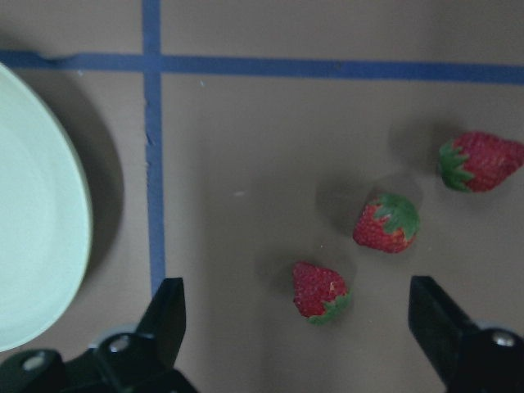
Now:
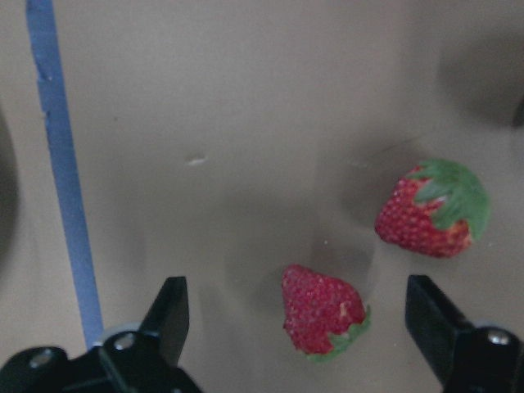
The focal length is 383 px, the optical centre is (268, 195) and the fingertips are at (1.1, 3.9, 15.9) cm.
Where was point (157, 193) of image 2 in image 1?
[211, 213]
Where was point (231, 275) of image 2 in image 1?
[256, 268]
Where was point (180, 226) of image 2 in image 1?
[224, 235]
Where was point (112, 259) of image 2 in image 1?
[178, 258]
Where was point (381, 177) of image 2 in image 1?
[357, 203]
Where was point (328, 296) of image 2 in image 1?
[322, 278]
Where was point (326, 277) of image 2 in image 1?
[321, 268]
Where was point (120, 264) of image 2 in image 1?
[183, 261]
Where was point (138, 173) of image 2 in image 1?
[201, 200]
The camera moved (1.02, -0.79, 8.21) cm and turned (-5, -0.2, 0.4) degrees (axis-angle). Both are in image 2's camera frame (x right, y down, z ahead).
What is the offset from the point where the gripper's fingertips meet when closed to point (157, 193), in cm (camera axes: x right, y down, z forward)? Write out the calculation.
Same point in image 1: (211, 213)
Lens distortion: small
Corrected for the turn = (211, 213) rotated by (5, 0.2, -0.4) degrees = (212, 180)
Shift in x = 212 - 157 = 55 px
Pixels from centre = 212 - 268 = -56 px
Depth = (focal length * move right - pixels from centre * move ahead) / shift = (383 * 1.02 - (-56) * 8.21) / 55 = (390.66 - (-459.76)) / 55 = 850.42 / 55 = 15.5 cm
Right of the camera = (x - centre x) * depth / focal length = (157 - 268) * 15.5 / 383 = -4.5 cm
Down from the camera = (y - centre y) * depth / focal length = (193 - 195) * 15.5 / 383 = -0.1 cm
From the fingertips = (right, down, depth) - fingertips = (-4.5, -0.1, 15.5) - (1.1, 3.9, 15.9) = (-5.6, -4.0, -0.4) cm
Between the fingers? no
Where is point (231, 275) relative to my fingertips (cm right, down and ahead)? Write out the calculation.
Same point in image 1: (256, 268)
Lens distortion: small
Corrected for the turn = (256, 268) rotated by (5, 0.2, -0.4) degrees = (258, 234)
Shift in y = 234 - 275 = -41 px
Pixels from centre = 234 - 195 = 39 px
Depth = (focal length * move down - pixels from centre * move ahead) / shift = (383 * (-0.79) - 39 * 8.21) / (-41) = (-302.57 - 320.19) / (-41) = -622.76 / (-41) = 15.2 cm
Right of the camera = (x - centre x) * depth / focal length = (231 - 268) * 15.2 / 383 = -1.5 cm
Down from the camera = (y - centre y) * depth / focal length = (275 - 195) * 15.2 / 383 = 3.2 cm
From the fingertips = (right, down, depth) - fingertips = (-1.5, 3.2, 15.2) - (1.1, 3.9, 15.9) = (-2.6, -0.7, -0.7) cm
Between the fingers? maybe
